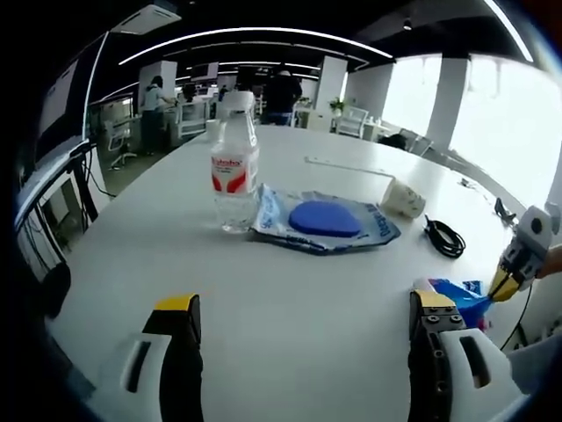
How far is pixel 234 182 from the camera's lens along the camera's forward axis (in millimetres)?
192

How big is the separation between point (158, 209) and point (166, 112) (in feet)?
11.125

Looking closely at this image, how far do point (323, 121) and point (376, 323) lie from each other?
10.757 feet

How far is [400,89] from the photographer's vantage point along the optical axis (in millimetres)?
2902

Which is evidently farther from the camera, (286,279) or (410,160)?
(410,160)

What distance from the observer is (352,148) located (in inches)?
30.11

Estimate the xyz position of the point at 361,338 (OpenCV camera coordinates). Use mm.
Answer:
(61, 119, 145)

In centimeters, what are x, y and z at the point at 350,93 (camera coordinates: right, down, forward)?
(164.7, -391.8, 482.2)

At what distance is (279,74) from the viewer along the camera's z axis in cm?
202.7

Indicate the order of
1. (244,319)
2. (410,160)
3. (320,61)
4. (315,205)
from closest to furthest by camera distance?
(244,319) → (315,205) → (410,160) → (320,61)

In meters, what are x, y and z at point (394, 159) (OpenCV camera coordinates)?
(0.454, -0.271, 0.771)

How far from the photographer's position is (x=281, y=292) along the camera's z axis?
0.182 metres

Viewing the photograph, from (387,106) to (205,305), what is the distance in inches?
186.60

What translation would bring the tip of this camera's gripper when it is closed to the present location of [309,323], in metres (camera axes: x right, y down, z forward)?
(0.013, 0.051, 0.033)

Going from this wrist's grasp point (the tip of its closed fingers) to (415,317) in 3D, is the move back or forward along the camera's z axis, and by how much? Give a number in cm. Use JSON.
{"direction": "back", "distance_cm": 4.6}

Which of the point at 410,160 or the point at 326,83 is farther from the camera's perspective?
the point at 326,83

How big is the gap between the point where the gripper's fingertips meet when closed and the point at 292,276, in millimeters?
78

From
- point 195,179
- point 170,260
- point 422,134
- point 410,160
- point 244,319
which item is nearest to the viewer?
point 244,319

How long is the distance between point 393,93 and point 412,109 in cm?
85.1

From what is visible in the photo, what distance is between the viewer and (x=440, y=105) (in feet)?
6.451

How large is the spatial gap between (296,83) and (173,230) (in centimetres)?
257.1

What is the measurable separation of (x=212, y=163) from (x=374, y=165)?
22.48 inches

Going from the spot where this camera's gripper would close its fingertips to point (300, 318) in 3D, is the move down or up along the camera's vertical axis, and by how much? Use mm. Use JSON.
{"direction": "down", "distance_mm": 48}

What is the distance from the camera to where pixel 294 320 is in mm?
158

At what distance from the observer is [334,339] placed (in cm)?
14.4

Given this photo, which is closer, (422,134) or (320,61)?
(422,134)

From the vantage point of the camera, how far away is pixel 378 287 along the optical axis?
20.0cm
